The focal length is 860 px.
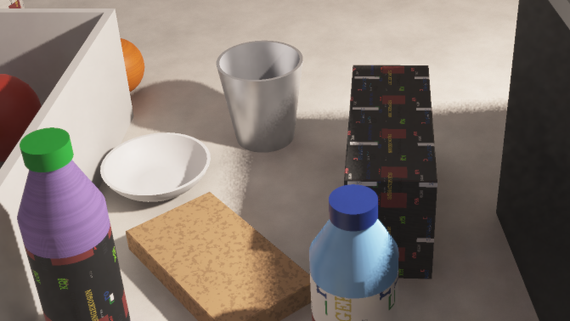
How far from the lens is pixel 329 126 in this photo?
2.767ft

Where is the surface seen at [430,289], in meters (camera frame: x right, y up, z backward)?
(0.110, -0.097, -0.648)

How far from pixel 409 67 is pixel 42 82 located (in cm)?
36.8

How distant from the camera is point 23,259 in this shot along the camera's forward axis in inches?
24.36

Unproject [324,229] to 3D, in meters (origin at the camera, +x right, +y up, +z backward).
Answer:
(0.024, -0.043, -0.535)

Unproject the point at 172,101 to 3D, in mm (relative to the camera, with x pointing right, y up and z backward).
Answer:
(-119, 62, -899)

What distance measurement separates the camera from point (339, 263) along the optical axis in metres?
0.522

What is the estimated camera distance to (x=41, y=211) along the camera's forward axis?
0.527 metres

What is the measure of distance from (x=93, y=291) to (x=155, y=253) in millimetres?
109

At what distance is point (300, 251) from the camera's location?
69.1cm

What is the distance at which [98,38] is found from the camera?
765 millimetres

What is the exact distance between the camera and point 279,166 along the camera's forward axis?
2.593ft

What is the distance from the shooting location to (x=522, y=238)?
2.115 ft

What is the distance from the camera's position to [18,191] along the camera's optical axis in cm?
60.7

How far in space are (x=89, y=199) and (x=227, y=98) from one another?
0.893ft
